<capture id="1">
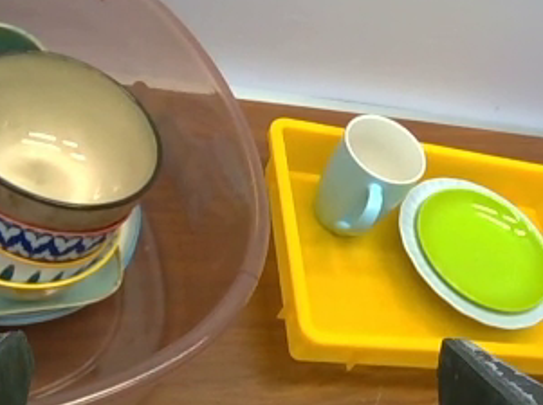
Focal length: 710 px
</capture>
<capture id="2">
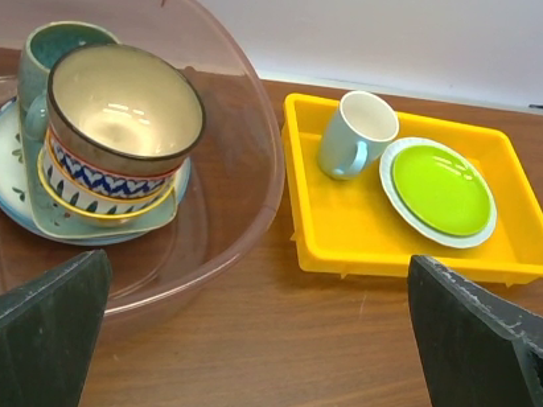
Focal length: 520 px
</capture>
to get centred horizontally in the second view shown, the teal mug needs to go left.
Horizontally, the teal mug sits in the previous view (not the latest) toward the right.
